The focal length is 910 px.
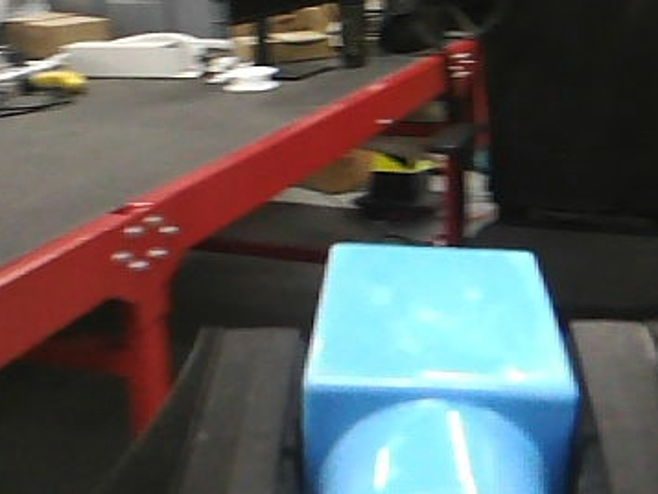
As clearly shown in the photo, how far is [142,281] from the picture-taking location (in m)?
1.293

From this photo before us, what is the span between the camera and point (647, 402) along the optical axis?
97mm

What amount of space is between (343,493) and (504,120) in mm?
2020

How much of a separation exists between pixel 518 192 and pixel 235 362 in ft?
6.656

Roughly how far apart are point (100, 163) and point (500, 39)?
0.946m

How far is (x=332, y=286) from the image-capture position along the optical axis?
11.3 cm

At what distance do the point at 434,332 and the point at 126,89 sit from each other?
2.020m

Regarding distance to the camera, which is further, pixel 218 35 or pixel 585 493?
pixel 218 35

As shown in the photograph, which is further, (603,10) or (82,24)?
(82,24)

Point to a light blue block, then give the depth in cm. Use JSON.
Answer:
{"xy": [435, 415], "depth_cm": 9.3}

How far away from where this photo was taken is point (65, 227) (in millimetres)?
1262

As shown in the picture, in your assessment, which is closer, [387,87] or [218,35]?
[387,87]

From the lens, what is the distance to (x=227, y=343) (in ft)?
0.361

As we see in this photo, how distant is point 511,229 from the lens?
6.784 ft

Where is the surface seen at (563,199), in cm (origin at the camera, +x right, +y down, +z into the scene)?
(52.7, -10.4, 202.8)

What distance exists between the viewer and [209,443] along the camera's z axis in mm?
95

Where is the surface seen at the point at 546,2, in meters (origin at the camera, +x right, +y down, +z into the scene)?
(0.471, -0.530, 1.916)

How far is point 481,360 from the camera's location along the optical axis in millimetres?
99
